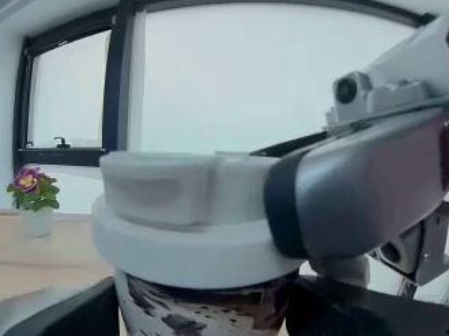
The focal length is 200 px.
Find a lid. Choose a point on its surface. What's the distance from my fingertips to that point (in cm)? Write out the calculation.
Where the fingertips would meet: at (216, 275), depth ≈ 11.0 cm
Lid: at (180, 221), depth ≈ 8.1 cm
Forward = object depth - fingertip depth = 8.1 - 11.0 = -2.9 cm
Right of the fingertips ≈ -1.7 cm
Down from the fingertips ≈ -3.7 cm
Straight-line distance = sqrt(forward^2 + right^2 + down^2) = sqrt((-2.9)^2 + (-1.7)^2 + (-3.7)^2) = 5.0 cm
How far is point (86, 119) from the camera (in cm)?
111.1
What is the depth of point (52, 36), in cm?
104.6
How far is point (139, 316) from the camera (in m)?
0.094
